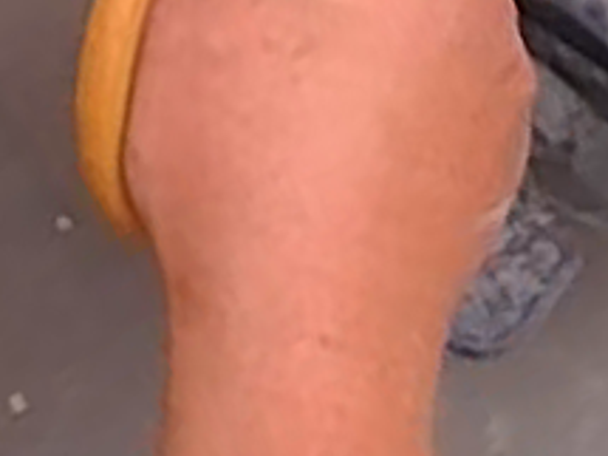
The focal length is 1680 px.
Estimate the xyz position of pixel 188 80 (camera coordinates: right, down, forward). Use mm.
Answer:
(-21, -27, 309)

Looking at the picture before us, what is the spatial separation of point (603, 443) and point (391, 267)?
0.551m

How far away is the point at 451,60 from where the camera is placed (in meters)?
0.323

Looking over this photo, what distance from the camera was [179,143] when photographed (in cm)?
30.9

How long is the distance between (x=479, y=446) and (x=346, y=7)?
1.806ft

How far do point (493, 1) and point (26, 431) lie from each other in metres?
0.533

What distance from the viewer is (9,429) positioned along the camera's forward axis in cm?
81.8

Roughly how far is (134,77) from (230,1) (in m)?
0.023

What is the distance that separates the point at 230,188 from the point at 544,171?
1.403ft

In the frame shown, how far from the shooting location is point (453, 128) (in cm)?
32.2

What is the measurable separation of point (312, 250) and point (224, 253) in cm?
1.6

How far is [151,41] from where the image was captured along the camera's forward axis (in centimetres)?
31.2

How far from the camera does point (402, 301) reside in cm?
30.9

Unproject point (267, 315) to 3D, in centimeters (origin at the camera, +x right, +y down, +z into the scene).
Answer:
(-0.7, 1.6, 29.8)

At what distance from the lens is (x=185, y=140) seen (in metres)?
0.308

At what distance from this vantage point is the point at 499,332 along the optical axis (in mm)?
695

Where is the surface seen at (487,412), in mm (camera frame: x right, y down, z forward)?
(92, 92, 844)

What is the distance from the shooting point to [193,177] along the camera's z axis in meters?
0.307
